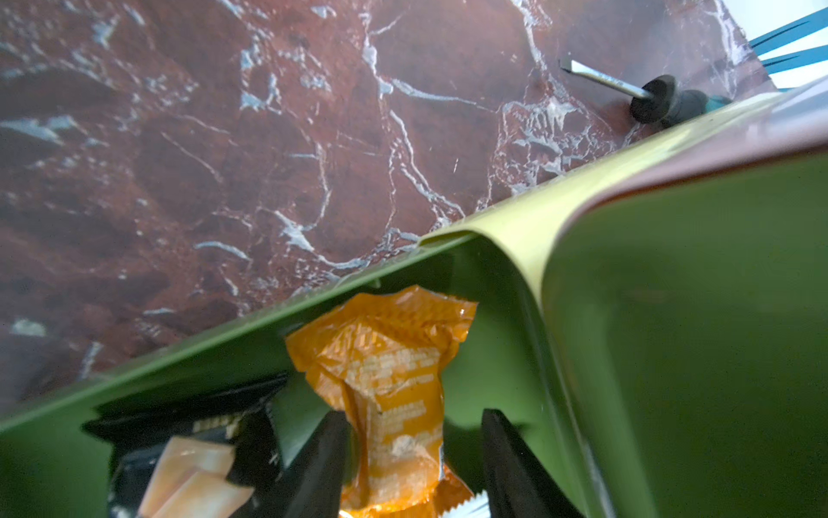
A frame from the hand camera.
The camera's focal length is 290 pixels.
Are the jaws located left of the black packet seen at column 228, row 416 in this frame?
No.
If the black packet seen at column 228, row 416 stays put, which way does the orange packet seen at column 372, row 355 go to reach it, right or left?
Left.
